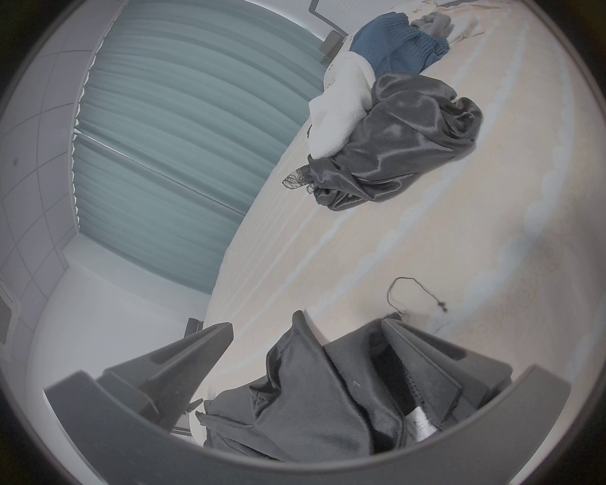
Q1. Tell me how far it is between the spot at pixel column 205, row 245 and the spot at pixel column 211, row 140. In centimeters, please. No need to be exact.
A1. I'd say 117 cm.

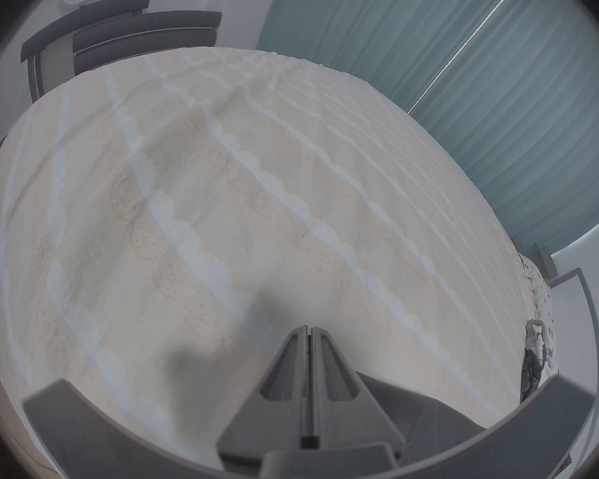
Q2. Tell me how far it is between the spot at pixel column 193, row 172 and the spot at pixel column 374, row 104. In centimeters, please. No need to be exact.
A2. I'd say 62 cm.

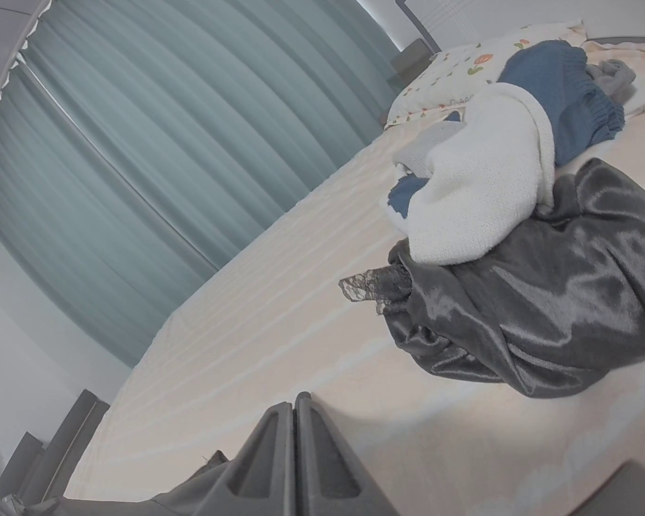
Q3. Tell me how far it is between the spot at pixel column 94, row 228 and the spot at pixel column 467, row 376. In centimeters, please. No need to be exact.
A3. I'd say 205 cm.

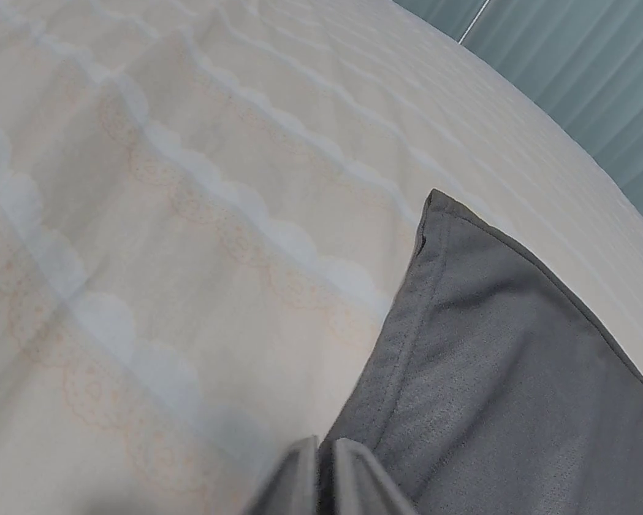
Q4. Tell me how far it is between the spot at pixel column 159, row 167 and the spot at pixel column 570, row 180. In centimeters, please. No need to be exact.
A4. I'd say 61 cm.

